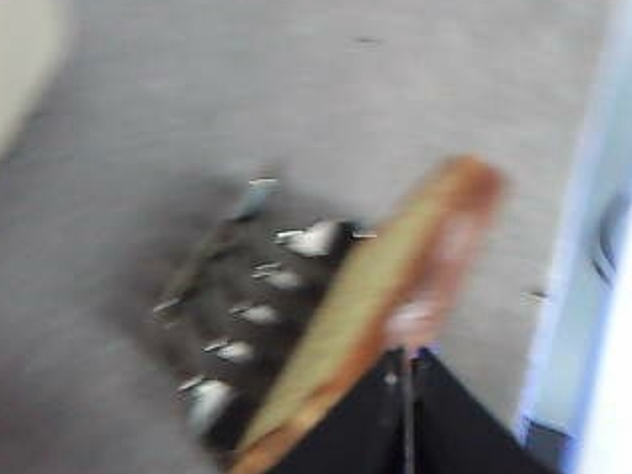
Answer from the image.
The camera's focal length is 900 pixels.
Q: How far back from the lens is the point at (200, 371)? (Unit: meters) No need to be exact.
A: 0.39
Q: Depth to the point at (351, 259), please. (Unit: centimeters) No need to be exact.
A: 42
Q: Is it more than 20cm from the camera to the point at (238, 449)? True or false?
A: true
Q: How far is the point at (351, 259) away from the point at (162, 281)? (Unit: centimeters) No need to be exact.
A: 8
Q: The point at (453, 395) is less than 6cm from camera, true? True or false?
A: false
